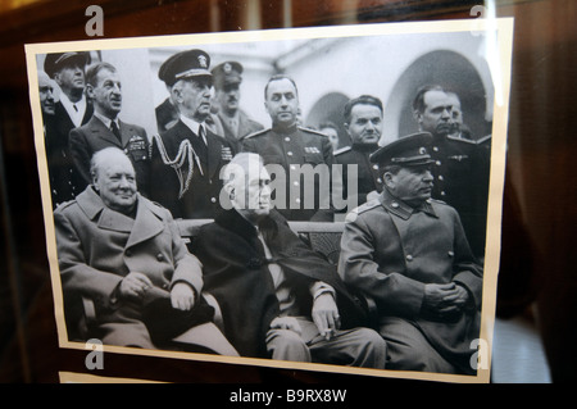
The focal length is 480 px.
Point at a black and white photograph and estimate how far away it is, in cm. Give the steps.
Pixel: (280, 195)
Endpoints: (41, 183), (499, 203)
Size in pixels = sqrt((499 - 41)^2 + (203 - 183)^2) = 458 px
Actual size ≈ 24.8 cm
Distance = focal length * actual size / size in pixels = 480 * 24.8 / 458 = 26.0 cm
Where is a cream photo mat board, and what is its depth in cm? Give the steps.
Pixel: (318, 83)
Endpoints: (33, 118), (507, 114)
Size in pixels = sqrt((507 - 33)^2 + (118 - 114)^2) = 474 px
Actual size ≈ 24.2 cm
Distance = focal length * actual size / size in pixels = 480 * 24.2 / 474 = 24.5 cm
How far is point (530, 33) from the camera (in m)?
0.234
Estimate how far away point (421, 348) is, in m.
0.259
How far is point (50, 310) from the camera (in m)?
0.292
